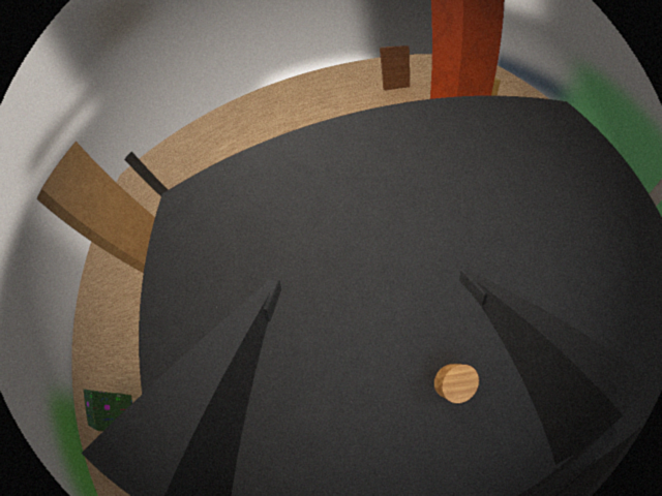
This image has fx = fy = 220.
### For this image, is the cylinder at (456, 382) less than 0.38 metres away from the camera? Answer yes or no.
yes

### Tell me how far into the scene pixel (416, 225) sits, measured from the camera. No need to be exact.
About 0.34 metres from the camera.

